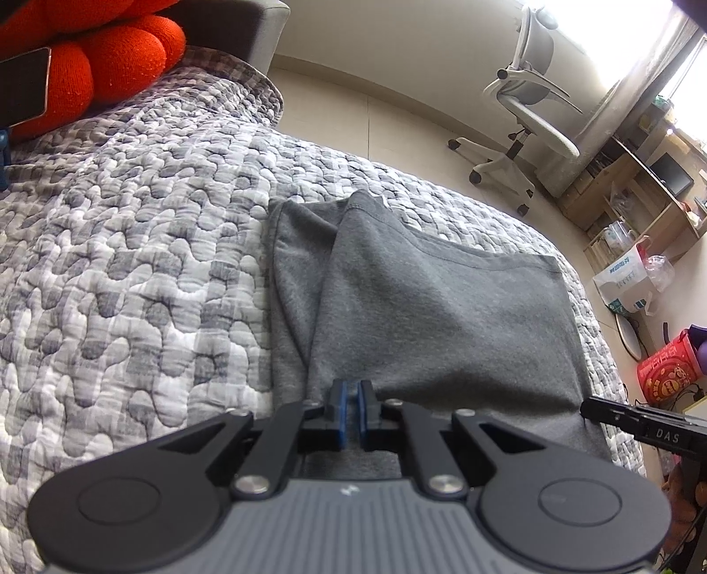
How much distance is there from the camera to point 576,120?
154.6 centimetres

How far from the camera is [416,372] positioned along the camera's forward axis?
178 mm

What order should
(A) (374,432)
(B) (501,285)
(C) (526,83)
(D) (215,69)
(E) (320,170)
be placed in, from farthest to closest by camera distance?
(C) (526,83), (D) (215,69), (E) (320,170), (B) (501,285), (A) (374,432)

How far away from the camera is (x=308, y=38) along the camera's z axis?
144.0cm

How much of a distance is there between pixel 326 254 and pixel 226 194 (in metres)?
0.090

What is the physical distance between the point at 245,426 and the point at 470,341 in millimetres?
152

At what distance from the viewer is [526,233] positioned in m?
0.399

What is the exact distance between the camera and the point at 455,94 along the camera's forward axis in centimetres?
167.6

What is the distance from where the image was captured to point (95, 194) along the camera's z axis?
18.4cm

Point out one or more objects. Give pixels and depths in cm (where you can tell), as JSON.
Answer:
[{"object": "orange cushion", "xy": [109, 53]}, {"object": "grey garment", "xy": [432, 317], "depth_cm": 19.8}, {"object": "office chair", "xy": [526, 120], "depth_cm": 119.6}, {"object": "quilt", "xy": [133, 273], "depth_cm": 16.4}]

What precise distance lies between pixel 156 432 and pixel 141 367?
3.3 centimetres

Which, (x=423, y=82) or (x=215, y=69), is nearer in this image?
(x=215, y=69)

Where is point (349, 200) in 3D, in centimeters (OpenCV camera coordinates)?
(0.1, -8.1, 23.4)

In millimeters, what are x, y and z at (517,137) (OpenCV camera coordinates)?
(881, -906, 1385)

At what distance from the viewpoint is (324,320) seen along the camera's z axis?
0.596 feet

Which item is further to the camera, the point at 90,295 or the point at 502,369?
the point at 502,369

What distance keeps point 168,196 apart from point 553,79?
227.2 cm

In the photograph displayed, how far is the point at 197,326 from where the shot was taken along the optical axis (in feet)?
0.545
